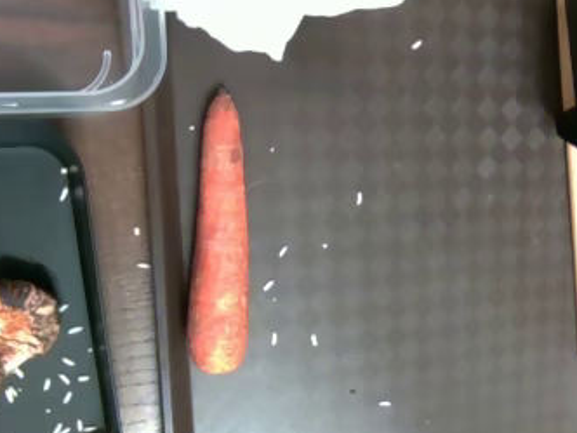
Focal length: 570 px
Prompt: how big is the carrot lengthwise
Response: Probably 13.6 centimetres.

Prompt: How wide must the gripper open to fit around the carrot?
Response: The carrot: about 2.3 centimetres.

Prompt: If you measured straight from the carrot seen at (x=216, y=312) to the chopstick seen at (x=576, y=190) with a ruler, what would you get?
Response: Estimated: 24.4 centimetres.

